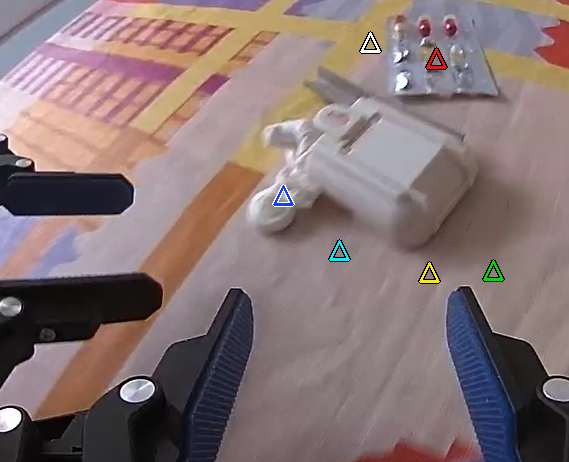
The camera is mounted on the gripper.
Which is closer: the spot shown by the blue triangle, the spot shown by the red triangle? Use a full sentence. Measured from the camera, the closer of the spot shown by the blue triangle and the spot shown by the red triangle is the spot shown by the blue triangle.
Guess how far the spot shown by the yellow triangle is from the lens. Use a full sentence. The z-distance from the camera to the spot shown by the yellow triangle is 174 mm.
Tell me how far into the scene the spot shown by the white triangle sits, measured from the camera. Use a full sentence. The estimated depth of the spot shown by the white triangle from the camera is 277 mm.
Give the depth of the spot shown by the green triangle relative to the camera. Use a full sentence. The range from the camera to the spot shown by the green triangle is 166 mm.
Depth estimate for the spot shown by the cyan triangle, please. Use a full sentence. The image puts the spot shown by the cyan triangle at a depth of 190 mm.
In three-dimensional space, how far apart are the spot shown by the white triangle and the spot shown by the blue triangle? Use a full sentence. The segment joining the spot shown by the white triangle and the spot shown by the blue triangle has a length of 139 mm.
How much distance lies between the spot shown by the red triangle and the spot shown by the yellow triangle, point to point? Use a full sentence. The Euclidean distance from the spot shown by the red triangle to the spot shown by the yellow triangle measures 144 mm.
